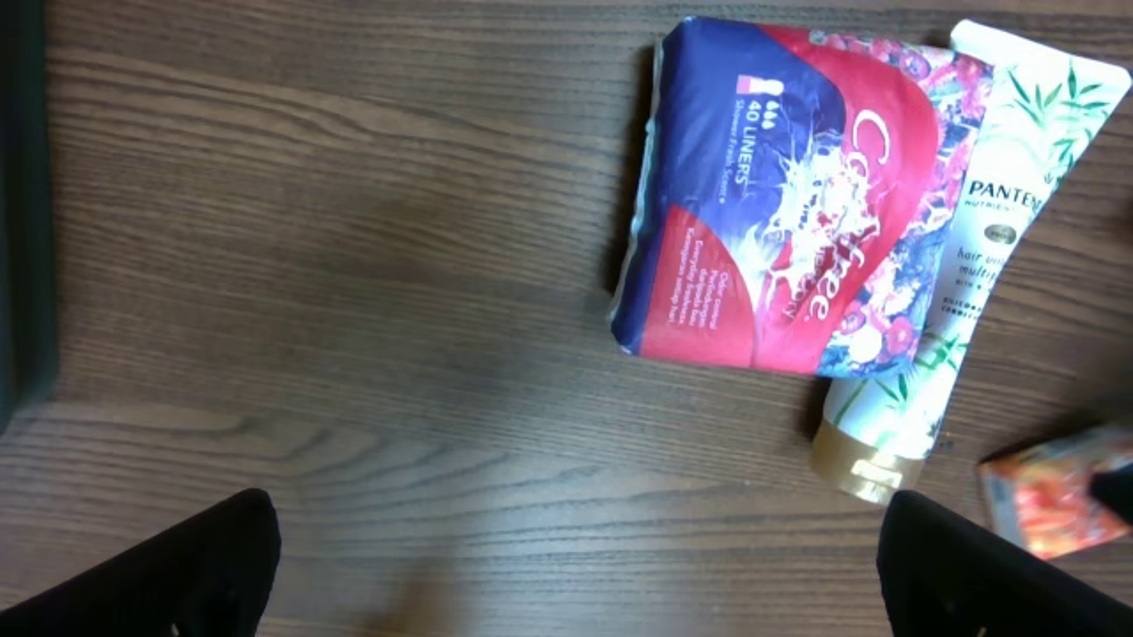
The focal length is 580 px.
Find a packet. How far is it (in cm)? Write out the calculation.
Location: (816, 124)
Edges: (771, 369), (828, 34)
Size in pixels = sqrt((828 - 771)^2 + (369 - 34)^2) = 340 px
True size: about 12.8 cm
Depth = focal length * true size / size in pixels = 580 * 12.8 / 340 = 21.8 cm
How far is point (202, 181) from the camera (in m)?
0.262
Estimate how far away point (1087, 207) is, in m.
0.282
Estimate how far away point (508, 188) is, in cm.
26.8
